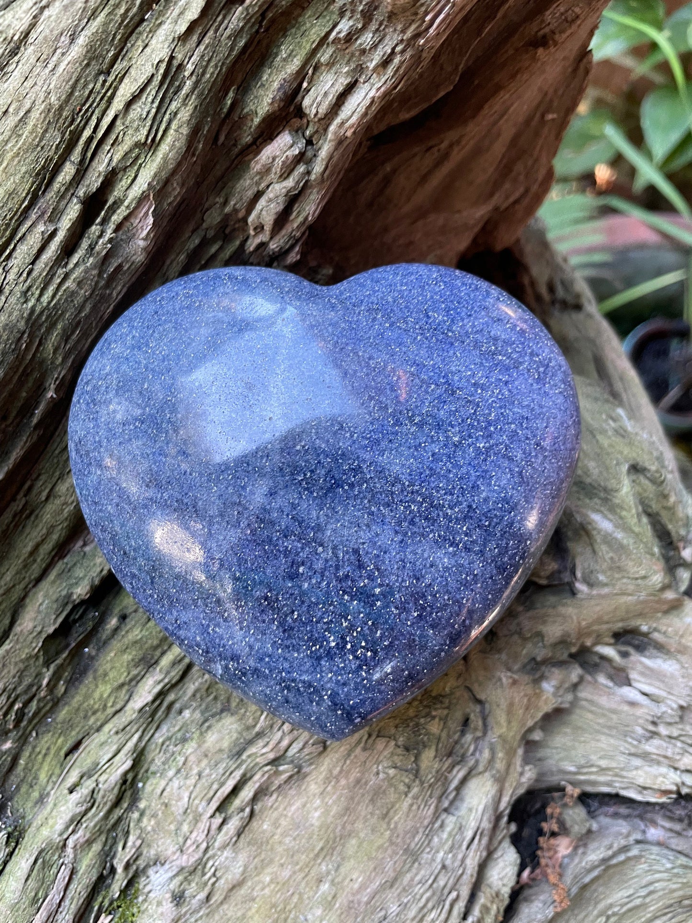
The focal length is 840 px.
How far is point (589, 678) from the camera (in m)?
0.205
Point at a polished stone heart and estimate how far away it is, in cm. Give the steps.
Position in the image: (324, 474)
Edges: (76, 489), (575, 460)
Size in the image = √((575 - 76)² + (489 - 460)²) = 500 px
Real size ≈ 9.8 cm
Distance from the camera = focal length · real size / size in the image = 840 · 9.8 / 500 = 16.5 cm
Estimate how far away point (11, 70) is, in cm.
17.9
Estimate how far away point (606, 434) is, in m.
0.226
